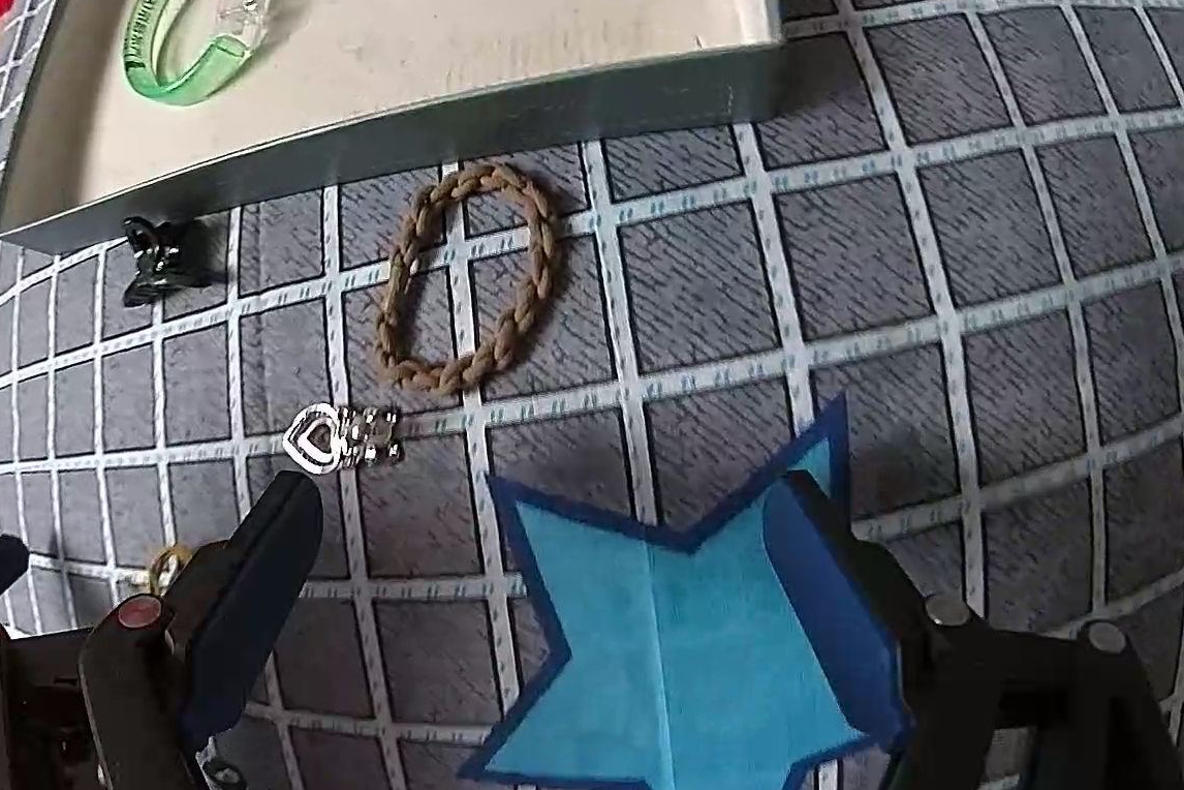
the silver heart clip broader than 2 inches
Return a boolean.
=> False
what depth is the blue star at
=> 5.2 inches
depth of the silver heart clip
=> 6.5 inches
